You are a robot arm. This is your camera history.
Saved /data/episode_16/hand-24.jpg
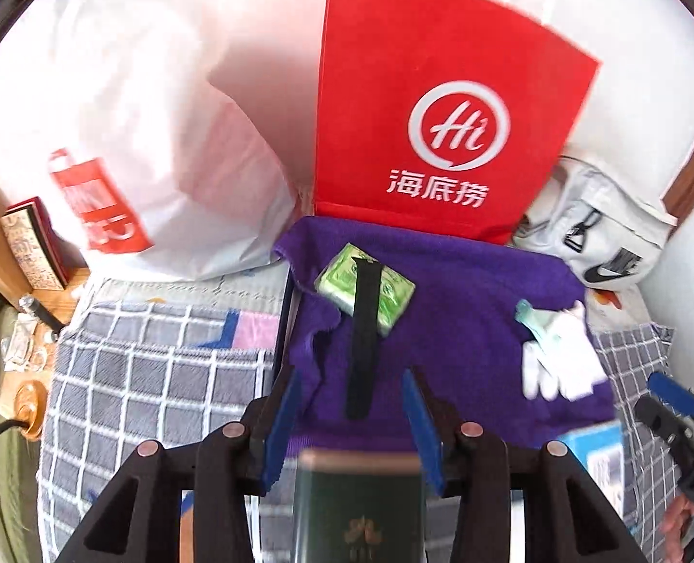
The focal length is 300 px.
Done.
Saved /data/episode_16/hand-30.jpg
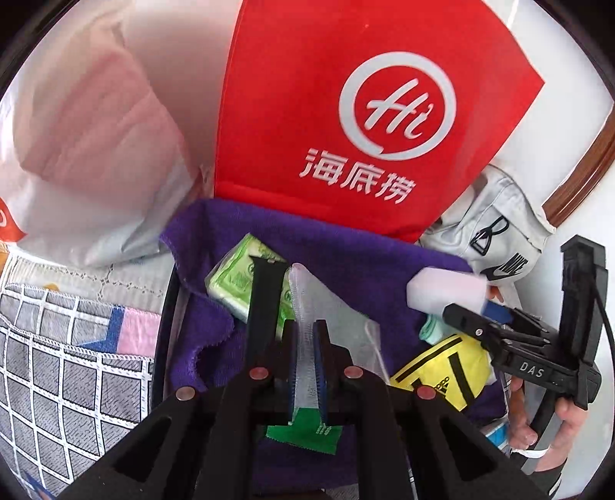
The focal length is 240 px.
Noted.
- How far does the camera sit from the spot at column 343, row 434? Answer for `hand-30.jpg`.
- 14.7 cm, roughly.
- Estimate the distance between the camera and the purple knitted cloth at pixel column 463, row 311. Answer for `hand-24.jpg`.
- I'd estimate 28.4 cm.
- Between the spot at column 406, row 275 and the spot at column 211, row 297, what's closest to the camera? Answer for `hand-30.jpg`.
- The spot at column 211, row 297 is in front.
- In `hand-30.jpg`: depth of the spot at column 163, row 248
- Roughly 17.6 cm.
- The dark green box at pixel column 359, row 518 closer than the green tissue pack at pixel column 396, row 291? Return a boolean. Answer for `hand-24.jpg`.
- True
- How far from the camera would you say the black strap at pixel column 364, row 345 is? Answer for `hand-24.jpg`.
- About 23.6 cm from the camera.
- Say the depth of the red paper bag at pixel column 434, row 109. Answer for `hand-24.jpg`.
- Roughly 19.4 cm.
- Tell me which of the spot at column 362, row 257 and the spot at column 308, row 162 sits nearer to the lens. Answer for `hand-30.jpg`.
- Going with the spot at column 308, row 162.
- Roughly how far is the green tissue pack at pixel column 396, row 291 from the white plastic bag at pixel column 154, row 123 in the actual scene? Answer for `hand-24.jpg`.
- Just about 22.5 cm.
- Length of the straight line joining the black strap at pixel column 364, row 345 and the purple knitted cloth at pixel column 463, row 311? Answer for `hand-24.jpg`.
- Just about 11.7 cm.
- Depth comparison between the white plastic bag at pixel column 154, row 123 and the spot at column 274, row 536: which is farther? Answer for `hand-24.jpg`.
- The spot at column 274, row 536, I'd say.
